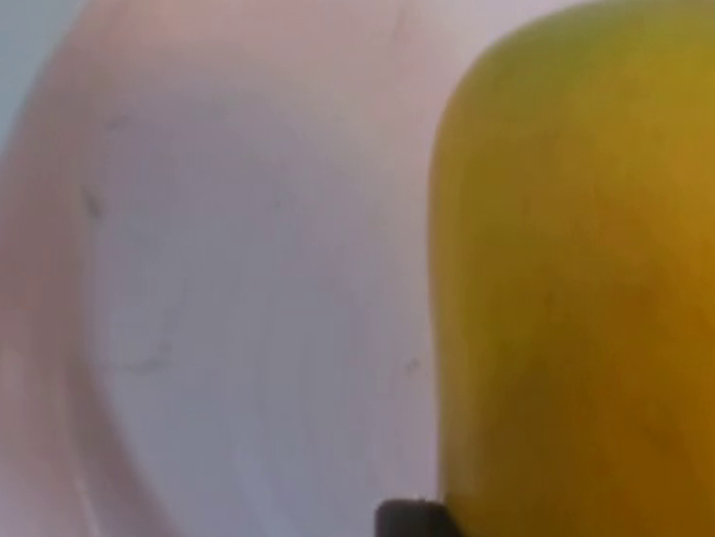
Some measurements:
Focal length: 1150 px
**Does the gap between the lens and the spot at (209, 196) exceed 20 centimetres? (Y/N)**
N

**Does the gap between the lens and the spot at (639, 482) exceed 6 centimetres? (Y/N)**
Y

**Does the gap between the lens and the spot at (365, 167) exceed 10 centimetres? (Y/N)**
Y

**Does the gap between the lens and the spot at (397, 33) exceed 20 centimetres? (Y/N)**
N

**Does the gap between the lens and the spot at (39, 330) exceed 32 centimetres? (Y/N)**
N

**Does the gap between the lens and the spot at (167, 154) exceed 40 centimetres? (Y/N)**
N

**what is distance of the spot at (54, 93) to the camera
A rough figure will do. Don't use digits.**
sixteen centimetres

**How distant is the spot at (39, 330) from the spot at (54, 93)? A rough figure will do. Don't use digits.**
four centimetres

